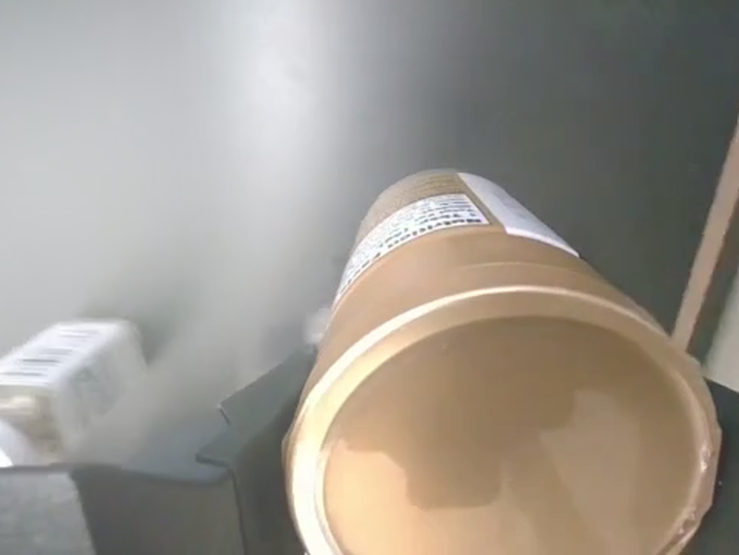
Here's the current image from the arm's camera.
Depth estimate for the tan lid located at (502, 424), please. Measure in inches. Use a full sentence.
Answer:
The depth of the tan lid located at (502, 424) is 3 inches.
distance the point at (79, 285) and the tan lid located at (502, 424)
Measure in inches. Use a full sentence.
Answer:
A straight line from the point at (79, 285) to the tan lid located at (502, 424) would be 12 inches long.
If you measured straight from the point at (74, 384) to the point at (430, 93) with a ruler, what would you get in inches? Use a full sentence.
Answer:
The estimated distance from the point at (430, 93) to the point at (74, 384) is 9 inches.
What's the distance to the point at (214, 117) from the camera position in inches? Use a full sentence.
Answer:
The depth of the point at (214, 117) is 11 inches.
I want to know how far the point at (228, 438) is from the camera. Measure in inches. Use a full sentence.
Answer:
The photo places the point at (228, 438) at a depth of 3 inches.
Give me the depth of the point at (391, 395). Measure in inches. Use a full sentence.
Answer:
The camera depth at the point at (391, 395) is 3 inches.
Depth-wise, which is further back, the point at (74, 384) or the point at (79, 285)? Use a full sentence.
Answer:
When the point at (74, 384) and the point at (79, 285) are compared by camera distance, the farther is the point at (79, 285).
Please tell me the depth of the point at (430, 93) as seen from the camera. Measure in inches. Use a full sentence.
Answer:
From where the picture was taken, the point at (430, 93) is about 10 inches away.
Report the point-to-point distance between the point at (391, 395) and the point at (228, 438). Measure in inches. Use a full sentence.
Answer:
The actual distance between the point at (391, 395) and the point at (228, 438) is close to 1 inch.
